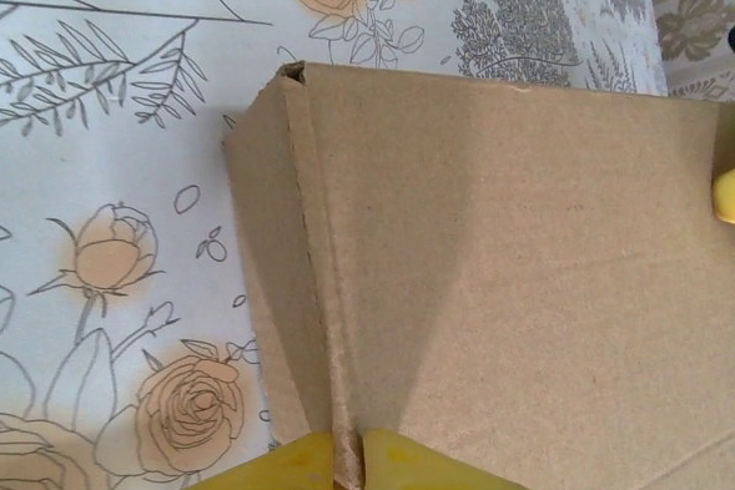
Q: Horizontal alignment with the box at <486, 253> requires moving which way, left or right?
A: right
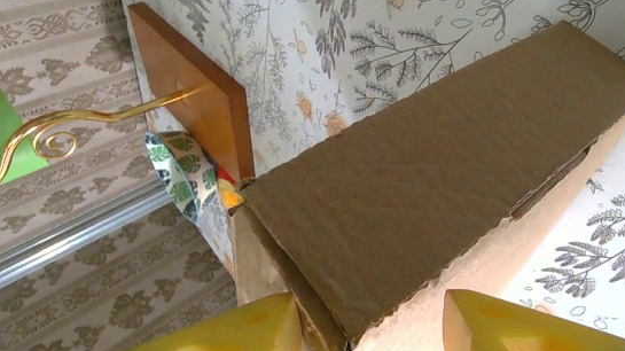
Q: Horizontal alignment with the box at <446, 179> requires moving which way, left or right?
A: right
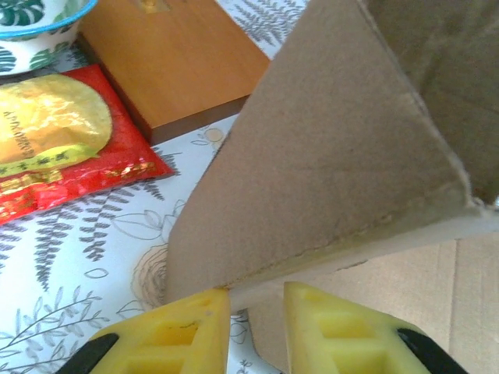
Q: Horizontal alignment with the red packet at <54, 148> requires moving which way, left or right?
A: left
